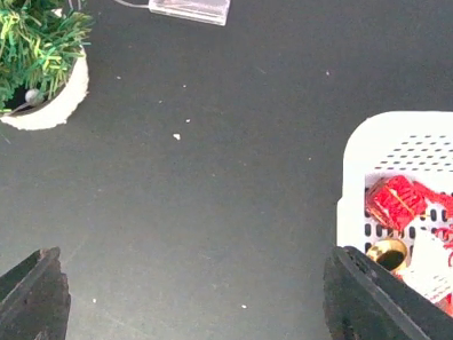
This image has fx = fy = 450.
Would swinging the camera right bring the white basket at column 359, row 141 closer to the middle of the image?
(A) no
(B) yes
B

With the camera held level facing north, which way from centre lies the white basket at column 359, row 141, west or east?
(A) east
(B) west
A

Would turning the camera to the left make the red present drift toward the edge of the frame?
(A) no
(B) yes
B

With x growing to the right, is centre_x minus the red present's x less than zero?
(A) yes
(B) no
A

